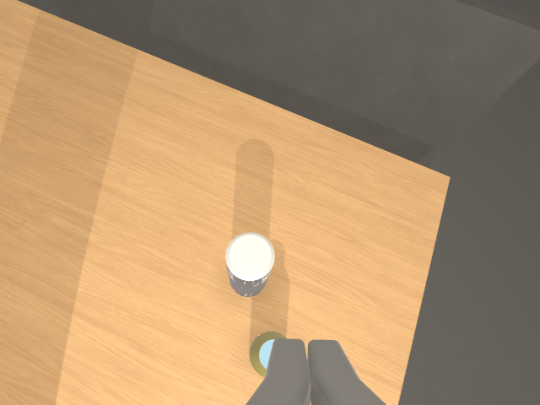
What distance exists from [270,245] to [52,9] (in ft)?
6.34

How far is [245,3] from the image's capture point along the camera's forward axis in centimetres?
58.4

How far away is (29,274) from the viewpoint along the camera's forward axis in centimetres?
43.9

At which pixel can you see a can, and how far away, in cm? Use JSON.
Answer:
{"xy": [249, 263], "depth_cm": 33.4}

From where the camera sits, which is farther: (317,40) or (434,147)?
(434,147)

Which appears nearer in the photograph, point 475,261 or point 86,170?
point 86,170

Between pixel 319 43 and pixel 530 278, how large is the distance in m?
1.24

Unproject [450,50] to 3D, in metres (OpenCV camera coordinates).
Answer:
(0.285, -0.240, 0.503)

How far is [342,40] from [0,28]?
25.70 inches

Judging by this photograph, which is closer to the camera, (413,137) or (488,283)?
(413,137)

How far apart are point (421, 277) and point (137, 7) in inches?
30.72

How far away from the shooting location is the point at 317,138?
1.869 feet

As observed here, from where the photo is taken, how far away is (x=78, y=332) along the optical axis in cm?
41.5

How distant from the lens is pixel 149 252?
0.46m

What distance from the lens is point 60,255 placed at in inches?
17.82

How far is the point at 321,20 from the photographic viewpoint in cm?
55.0

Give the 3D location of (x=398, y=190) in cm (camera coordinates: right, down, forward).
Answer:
(21.8, -2.1, 54.0)

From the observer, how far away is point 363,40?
1.804ft

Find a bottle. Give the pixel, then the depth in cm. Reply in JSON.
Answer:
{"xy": [262, 350], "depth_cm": 33.1}
